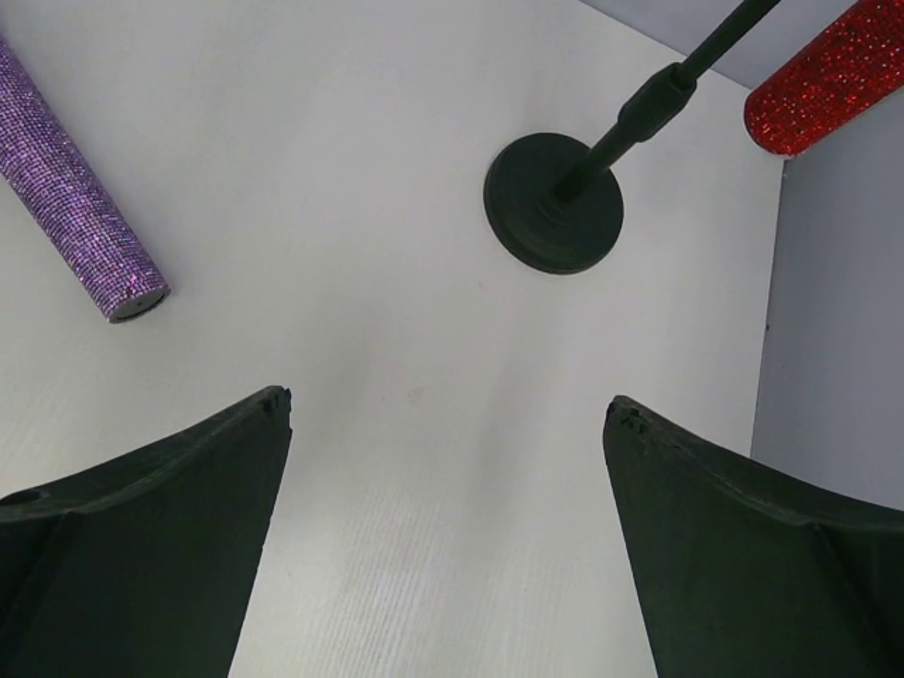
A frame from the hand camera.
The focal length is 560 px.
Find the left/right offset of the purple glitter microphone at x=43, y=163 relative to the tips of the gripper. Answer in metres.
0.215 to the left

How far in front of the tool tip does the purple glitter microphone sit along the tool axis, ignoring sideways offset (metres)?
0.173

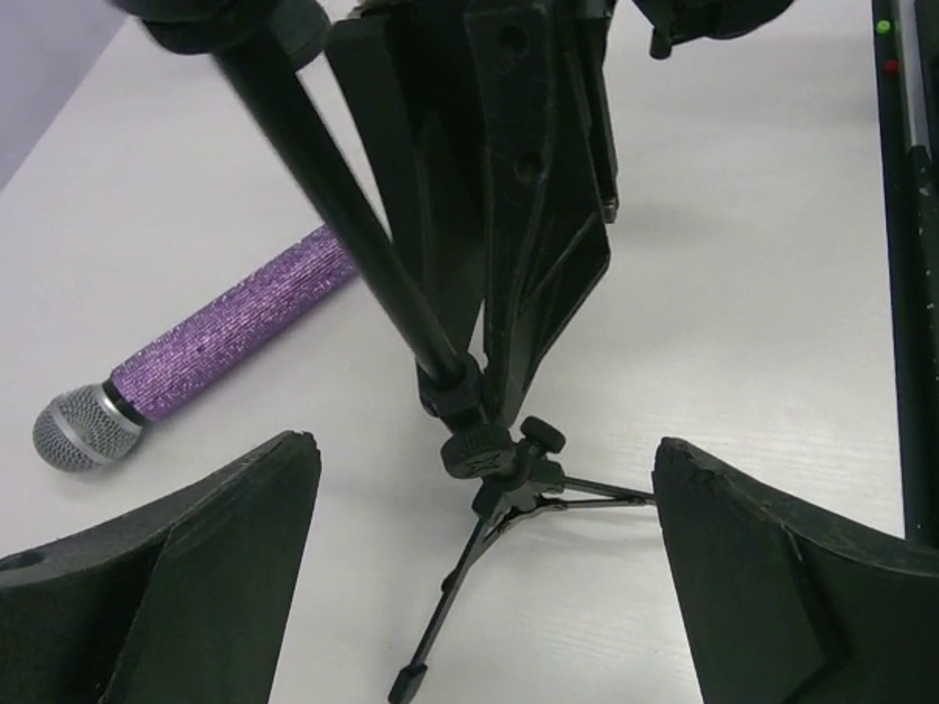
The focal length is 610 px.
Find the left/right offset of the microphone at x=95, y=423 relative to the tips of the gripper. Answer in metres.
0.229 to the left

How far in front of the tool tip does the microphone at x=95, y=423 sit along the tool axis, ignoring sideways offset (metres)?
0.123

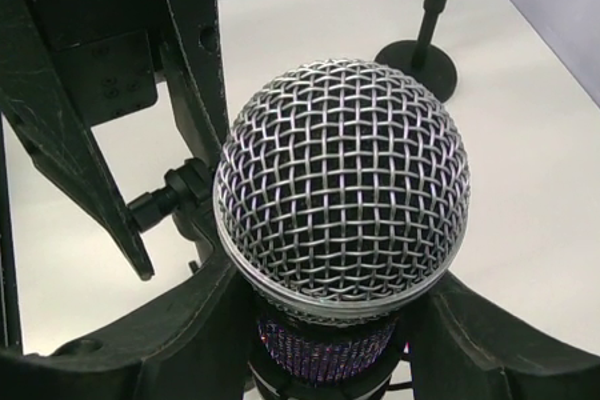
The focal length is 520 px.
Find the left/right offset of the microphone at x=342, y=190 relative to the tips of the gripper. Answer in metres.
0.003 to the right

